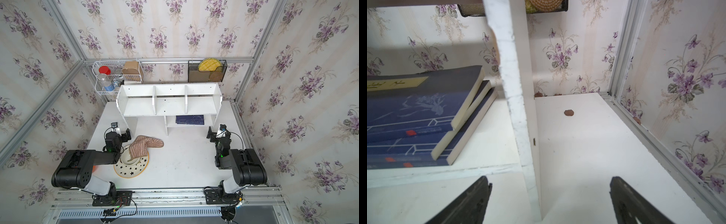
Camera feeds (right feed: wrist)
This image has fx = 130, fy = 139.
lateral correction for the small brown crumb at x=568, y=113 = right
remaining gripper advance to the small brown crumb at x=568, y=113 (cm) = 27.6
